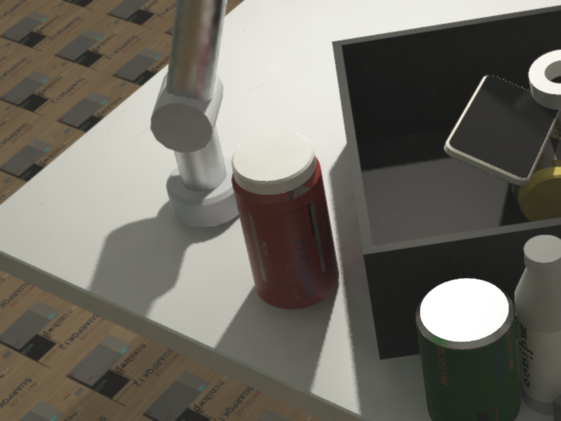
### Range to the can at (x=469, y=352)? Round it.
1.1 metres

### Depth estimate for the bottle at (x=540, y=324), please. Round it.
1.1 metres

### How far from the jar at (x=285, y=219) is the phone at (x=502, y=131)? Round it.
0.2 metres

